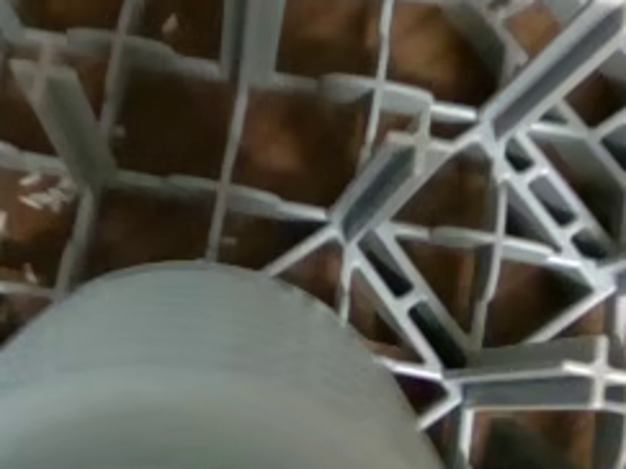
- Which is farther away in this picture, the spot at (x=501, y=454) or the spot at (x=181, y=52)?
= spot at (x=181, y=52)
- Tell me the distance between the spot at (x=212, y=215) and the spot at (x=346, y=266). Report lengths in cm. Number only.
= 4.0
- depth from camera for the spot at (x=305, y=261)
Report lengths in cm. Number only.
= 23.6
